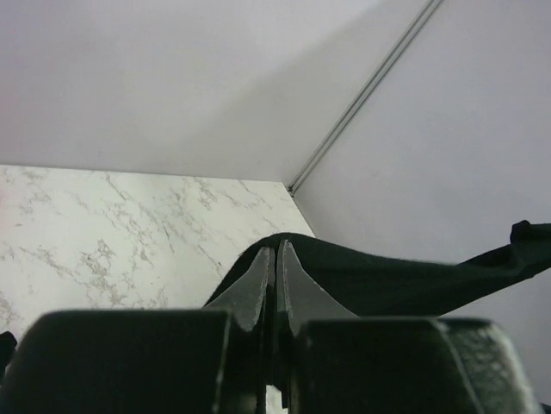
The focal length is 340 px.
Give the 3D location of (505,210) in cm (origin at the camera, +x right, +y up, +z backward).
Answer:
(54.5, -0.3, -80.5)

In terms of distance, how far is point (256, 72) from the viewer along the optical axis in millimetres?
854

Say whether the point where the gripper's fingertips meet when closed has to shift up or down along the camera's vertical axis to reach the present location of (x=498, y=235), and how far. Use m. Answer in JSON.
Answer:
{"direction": "down", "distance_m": 0.048}

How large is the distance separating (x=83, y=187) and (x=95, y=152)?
0.298 feet

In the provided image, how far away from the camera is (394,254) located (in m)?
1.019

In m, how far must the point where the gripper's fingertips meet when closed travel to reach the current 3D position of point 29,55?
0.709

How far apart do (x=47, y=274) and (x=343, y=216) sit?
2.788 feet

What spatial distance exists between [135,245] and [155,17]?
482 millimetres

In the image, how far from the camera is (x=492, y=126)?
824 mm

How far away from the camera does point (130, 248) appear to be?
76.0cm

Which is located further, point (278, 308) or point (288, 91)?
point (288, 91)

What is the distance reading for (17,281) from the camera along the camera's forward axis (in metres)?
0.596

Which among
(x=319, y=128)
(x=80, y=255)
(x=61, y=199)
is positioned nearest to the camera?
(x=80, y=255)

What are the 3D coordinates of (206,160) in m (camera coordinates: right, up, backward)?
(-0.223, 0.144, -1.015)

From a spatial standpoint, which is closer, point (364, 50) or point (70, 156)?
point (70, 156)

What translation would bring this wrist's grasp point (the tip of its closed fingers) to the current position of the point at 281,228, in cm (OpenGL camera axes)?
(0.7, -4.5, -94.6)

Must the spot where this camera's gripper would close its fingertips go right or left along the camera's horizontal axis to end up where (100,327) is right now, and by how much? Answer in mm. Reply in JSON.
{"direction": "left", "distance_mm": 16}

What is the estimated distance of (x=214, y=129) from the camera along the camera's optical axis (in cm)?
93.7

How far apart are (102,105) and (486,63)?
92.4 cm

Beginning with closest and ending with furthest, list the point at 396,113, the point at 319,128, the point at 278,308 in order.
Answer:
the point at 278,308 < the point at 396,113 < the point at 319,128

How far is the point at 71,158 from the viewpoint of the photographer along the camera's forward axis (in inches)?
31.61

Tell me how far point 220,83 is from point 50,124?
38.8 cm

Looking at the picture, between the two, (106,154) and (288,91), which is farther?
(288,91)

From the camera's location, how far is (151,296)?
0.710 metres

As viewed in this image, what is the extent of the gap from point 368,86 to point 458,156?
0.366m

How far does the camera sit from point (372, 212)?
1.074 meters

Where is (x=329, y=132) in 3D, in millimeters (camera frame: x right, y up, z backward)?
(171, 266, -1176)
